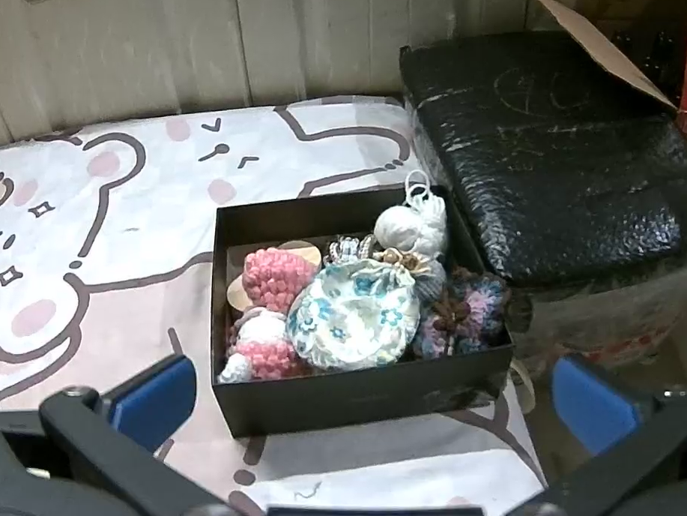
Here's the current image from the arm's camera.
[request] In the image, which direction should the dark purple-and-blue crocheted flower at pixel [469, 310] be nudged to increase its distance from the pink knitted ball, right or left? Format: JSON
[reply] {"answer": "right"}
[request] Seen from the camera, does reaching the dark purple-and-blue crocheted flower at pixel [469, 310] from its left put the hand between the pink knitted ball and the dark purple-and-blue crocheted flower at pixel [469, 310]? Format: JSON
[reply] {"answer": "yes"}
